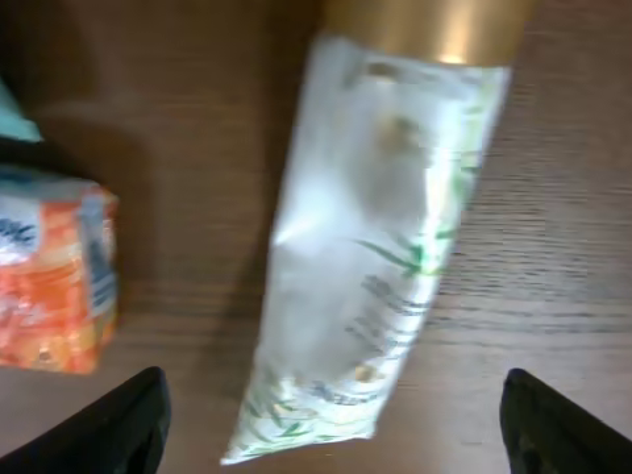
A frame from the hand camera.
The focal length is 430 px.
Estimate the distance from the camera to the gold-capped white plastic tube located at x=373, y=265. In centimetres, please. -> 13.0 centimeters
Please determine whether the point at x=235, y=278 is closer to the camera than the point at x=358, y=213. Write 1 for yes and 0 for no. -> 0
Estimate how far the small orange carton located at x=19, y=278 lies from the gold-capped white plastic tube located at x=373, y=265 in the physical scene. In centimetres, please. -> 11.9 centimeters
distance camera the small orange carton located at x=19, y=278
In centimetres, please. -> 14.7 centimeters
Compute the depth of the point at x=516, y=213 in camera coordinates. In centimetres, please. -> 16.2 centimeters
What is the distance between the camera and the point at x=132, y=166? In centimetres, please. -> 15.4 centimeters
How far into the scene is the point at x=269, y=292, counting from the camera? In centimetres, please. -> 16.0 centimeters
